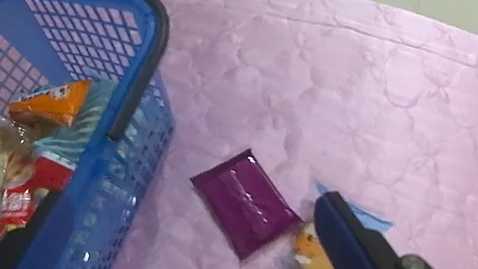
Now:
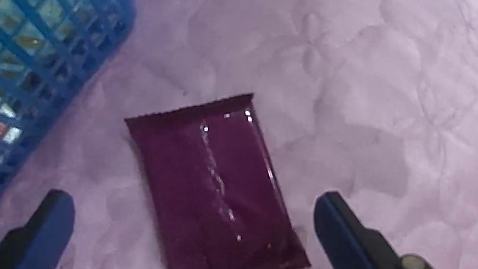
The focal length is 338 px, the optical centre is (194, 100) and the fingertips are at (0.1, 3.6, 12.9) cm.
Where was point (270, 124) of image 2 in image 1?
[263, 161]
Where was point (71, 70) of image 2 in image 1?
[152, 160]
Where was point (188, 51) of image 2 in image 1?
[209, 135]
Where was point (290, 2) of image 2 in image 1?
[258, 90]
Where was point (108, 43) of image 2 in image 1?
[166, 140]
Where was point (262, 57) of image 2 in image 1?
[251, 127]
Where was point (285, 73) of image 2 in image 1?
[265, 132]
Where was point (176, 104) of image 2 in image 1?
[213, 164]
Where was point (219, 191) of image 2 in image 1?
[249, 200]
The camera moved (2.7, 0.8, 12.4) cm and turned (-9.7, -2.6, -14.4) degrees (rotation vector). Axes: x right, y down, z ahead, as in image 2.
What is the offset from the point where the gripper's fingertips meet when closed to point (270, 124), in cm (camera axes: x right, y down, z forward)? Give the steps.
In image 1: (263, 161)
Lens distortion: small
Without the rotation = (263, 161) rotated by (9.7, 2.6, 14.4) degrees = (267, 121)
Disparity in x = 267 - 270 = -3 px, too small to triangulate
Depth by eye ≈ 13.9 cm
Right of the camera = (x - centre x) * depth / focal length = (270 - 194) * 13.9 / 338 = 3.1 cm
Down from the camera = (y - centre y) * depth / focal length = (124 - 100) * 13.9 / 338 = 1.0 cm
Offset = (right, down, depth) - fingertips = (3.1, 1.0, 13.9) - (0.1, 3.6, 12.9) = (3.0, -2.6, 1.0) cm
Would the fingertips close on that exact spot? no
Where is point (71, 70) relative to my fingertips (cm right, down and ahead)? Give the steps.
In image 1: (152, 160)
Lens distortion: small
Without the rotation = (152, 160) rotated by (9.7, 2.6, 14.4) degrees = (162, 92)
Disparity in x = 162 - 71 = 91 px
Pixels from centre = 162 - 194 = -32 px
Depth = (focal length * move right - pixels from centre * move ahead) / disparity = (338 * 2.7 - (-32) * 12.4) / 91 = (912.6 - (-396.8)) / 91 = 1309.4 / 91 = 14.4 cm
Right of the camera ≈ -5.5 cm
Down from the camera ≈ -1.4 cm
Offset = (right, down, depth) - fingertips = (-5.5, -1.4, 14.4) - (0.1, 3.6, 12.9) = (-5.6, -5.0, 1.5) cm
Would the fingertips close on that exact spot? no
